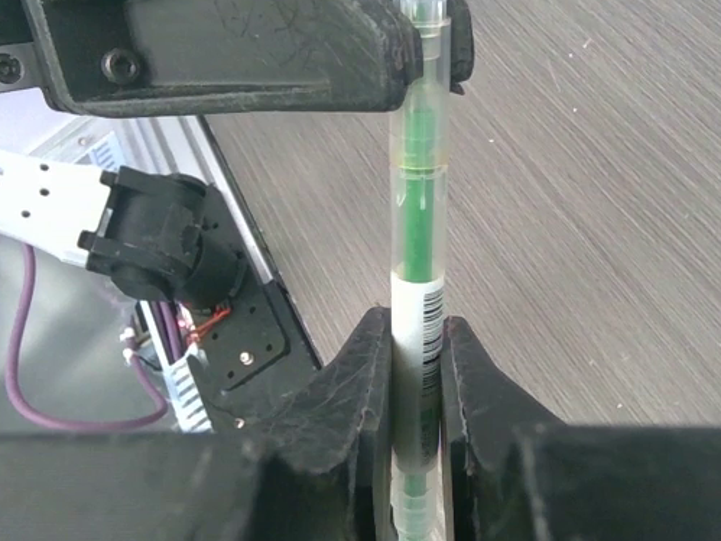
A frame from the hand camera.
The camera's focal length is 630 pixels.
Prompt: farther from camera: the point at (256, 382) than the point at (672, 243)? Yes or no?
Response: yes

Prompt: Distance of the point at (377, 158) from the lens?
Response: about 56.2 cm

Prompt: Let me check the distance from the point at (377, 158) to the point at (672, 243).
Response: about 26.1 cm

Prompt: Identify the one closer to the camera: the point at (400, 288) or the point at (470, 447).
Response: the point at (470, 447)

